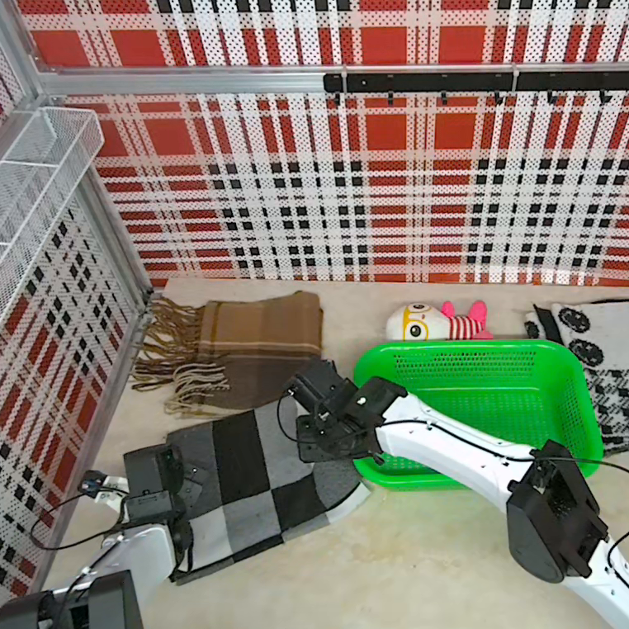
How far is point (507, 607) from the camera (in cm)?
84.8
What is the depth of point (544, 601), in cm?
85.2
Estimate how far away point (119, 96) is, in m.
0.951
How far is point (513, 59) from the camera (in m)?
0.914
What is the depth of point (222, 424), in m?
1.034
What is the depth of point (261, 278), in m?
1.272
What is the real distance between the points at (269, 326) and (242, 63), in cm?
45.4
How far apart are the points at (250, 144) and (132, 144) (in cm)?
19.8
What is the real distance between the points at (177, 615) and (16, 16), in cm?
86.7
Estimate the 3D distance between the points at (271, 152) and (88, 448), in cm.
61.0
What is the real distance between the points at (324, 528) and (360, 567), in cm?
8.0
